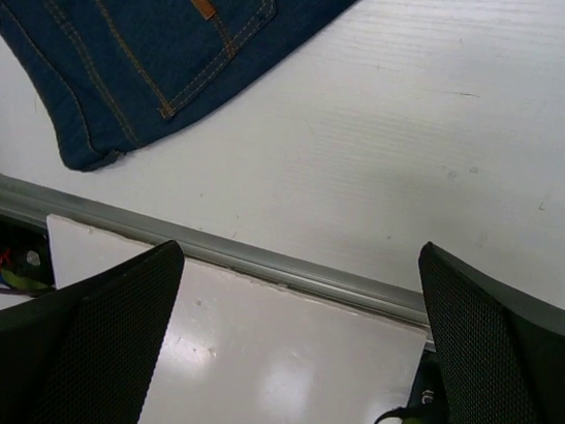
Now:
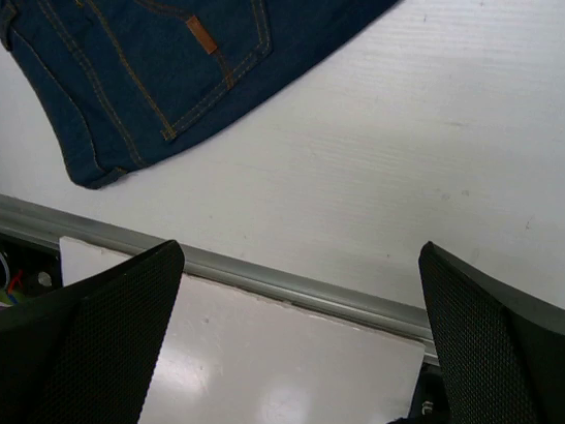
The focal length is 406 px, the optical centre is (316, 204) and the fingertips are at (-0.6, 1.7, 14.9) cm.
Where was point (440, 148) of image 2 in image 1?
[447, 121]
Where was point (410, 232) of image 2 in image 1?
[413, 212]
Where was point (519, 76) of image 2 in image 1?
[534, 40]
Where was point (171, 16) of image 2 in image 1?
out of view
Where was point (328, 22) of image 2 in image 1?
out of view
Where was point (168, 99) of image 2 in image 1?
[164, 73]
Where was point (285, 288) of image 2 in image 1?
[280, 270]
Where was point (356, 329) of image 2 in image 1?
[354, 314]
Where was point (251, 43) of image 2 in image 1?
[253, 6]
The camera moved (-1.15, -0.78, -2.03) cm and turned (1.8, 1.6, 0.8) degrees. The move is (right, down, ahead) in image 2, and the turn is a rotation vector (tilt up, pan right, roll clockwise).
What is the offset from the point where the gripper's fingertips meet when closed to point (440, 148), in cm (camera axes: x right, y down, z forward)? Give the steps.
In image 1: (447, 121)
Lens distortion: small
Without the rotation = (447, 121) rotated by (-1.8, -1.6, -0.8) degrees = (433, 133)
Shift in y = 133 - 148 = -15 px
Pixels from centre = 133 - 204 = -71 px
Depth = (focal length * move down - pixels from centre * move ahead) / shift = (406 * (-0.78) - (-71) * (-2.03)) / (-15) = (-316.68 - 144.13) / (-15) = -460.81 / (-15) = 30.7 cm
Right of the camera = (x - centre x) * depth / focal length = (440 - 316) * 30.7 / 406 = 9.4 cm
Down from the camera = (y - centre y) * depth / focal length = (148 - 204) * 30.7 / 406 = -4.2 cm
From the fingertips = (right, down, depth) - fingertips = (9.4, -4.2, 30.7) - (-0.6, 1.7, 14.9) = (10.0, -5.9, 15.8) cm
Between the fingers? no
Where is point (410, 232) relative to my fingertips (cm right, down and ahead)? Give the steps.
In image 1: (413, 212)
Lens distortion: small
Without the rotation = (413, 212) rotated by (-1.8, -1.6, -0.8) degrees = (401, 223)
Shift in x = 401 - 410 = -9 px, too small to triangulate
Estimated depth ~ 32.8 cm
Right of the camera = (x - centre x) * depth / focal length = (410 - 316) * 32.8 / 406 = 7.6 cm
Down from the camera = (y - centre y) * depth / focal length = (232 - 204) * 32.8 / 406 = 2.3 cm
From the fingertips = (right, down, depth) - fingertips = (7.6, 2.3, 32.8) - (-0.6, 1.7, 14.9) = (8.2, 0.6, 17.9) cm
Between the fingers? no
